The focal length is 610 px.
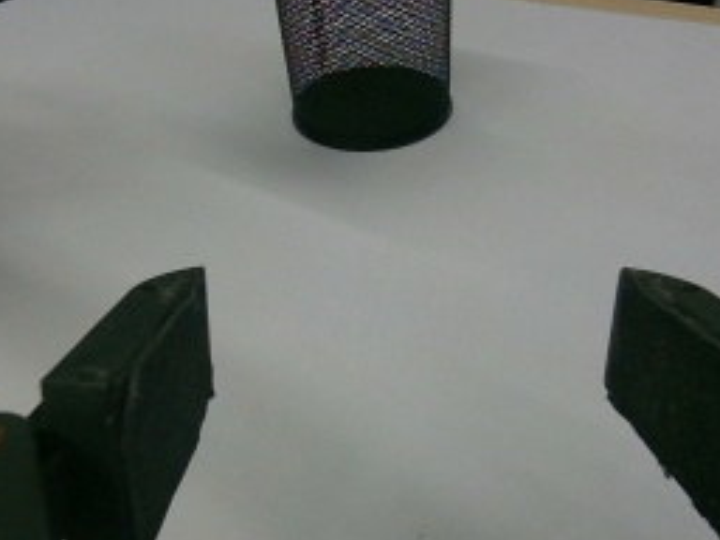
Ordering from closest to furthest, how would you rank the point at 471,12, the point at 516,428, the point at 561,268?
1. the point at 516,428
2. the point at 561,268
3. the point at 471,12

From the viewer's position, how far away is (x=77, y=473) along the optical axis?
2.59 inches

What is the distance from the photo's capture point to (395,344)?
0.204 m

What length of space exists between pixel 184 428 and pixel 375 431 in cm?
10.4

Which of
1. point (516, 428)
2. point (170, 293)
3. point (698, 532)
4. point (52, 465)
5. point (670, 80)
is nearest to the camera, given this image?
point (52, 465)

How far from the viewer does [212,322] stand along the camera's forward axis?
0.719 feet

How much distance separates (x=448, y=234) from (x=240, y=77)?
192 mm

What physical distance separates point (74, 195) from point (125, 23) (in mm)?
225

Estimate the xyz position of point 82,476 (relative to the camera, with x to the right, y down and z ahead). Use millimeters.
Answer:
(-30, 22, 66)

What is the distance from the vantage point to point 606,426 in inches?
6.95

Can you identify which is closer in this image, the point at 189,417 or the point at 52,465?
the point at 52,465

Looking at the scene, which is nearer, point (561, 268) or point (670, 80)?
point (561, 268)

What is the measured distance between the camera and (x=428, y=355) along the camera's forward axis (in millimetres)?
200

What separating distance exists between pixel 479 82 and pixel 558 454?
0.750 feet

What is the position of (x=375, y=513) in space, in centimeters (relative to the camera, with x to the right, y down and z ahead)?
(0.4, 6.5, 16.2)

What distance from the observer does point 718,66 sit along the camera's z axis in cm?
33.1

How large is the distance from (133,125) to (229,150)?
6.7 cm

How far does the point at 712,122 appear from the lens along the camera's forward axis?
11.41 inches

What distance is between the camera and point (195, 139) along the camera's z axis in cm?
31.6

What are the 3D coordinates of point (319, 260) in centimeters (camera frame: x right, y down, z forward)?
(-1.6, -0.4, 23.9)

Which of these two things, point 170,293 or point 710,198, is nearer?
point 170,293

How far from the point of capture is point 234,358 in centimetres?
20.5

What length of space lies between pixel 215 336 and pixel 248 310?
15 mm
